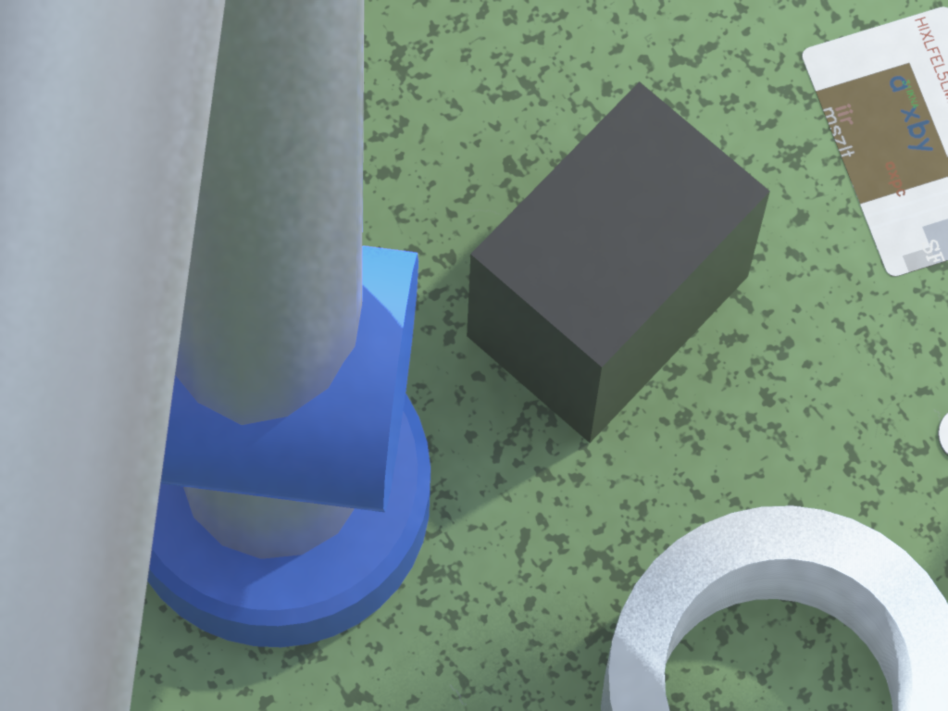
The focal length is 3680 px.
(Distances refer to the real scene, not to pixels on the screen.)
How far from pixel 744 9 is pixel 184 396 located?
1.020 ft

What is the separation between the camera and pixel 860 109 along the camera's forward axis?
123.3cm

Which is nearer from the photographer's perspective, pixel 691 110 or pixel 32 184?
pixel 32 184

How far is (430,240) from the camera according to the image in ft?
3.991

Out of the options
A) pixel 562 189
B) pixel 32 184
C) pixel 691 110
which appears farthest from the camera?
pixel 691 110

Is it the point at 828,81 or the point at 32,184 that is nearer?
the point at 32,184

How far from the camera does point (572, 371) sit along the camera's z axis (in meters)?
1.147

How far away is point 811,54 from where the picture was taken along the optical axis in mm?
1239

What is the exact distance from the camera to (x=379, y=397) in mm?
1018

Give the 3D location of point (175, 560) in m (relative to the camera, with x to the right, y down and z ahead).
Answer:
(-0.093, 0.064, 1.144)

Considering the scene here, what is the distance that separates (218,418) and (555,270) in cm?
15.1

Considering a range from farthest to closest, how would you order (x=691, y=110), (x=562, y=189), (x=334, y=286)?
(x=691, y=110) → (x=562, y=189) → (x=334, y=286)

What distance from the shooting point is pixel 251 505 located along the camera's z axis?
3.572 ft

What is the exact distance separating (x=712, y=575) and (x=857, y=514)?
0.078 metres

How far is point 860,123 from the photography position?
123.2cm

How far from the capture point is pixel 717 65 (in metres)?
1.238

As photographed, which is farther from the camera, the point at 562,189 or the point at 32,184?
the point at 562,189

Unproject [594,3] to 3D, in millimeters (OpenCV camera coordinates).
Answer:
(41, -119, 1245)

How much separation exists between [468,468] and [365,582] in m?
0.067

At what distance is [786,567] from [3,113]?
0.642 metres

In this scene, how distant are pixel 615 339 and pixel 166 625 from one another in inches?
6.90

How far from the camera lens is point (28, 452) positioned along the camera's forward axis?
531 millimetres

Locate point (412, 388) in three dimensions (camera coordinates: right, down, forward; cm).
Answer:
(-2.0, 1.1, 120.0)
